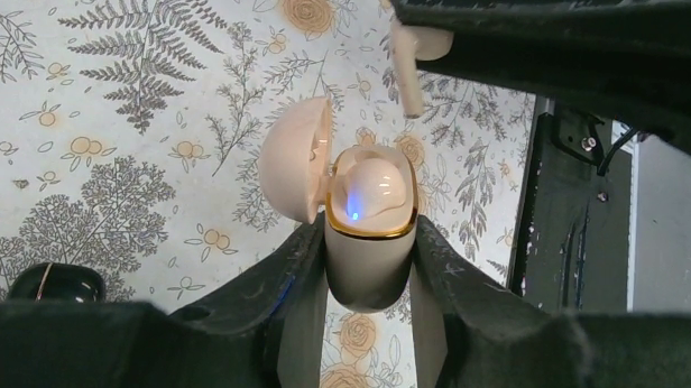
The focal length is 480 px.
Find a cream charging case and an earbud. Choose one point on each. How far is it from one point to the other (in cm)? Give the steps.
Cream charging case: pixel (304, 184), depth ≈ 10.5 cm
Earbud: pixel (377, 193), depth ≈ 11.2 cm
Gap in the image plane ≈ 1.6 cm
Depth gap = 11.2 − 10.5 = 0.7 cm
Distance = √(gap in the image plane² + depth gap²) = √(1.6² + 0.7²) = 1.7 cm
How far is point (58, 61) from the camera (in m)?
0.300
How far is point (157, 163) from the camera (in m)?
0.308
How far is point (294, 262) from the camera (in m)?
0.100
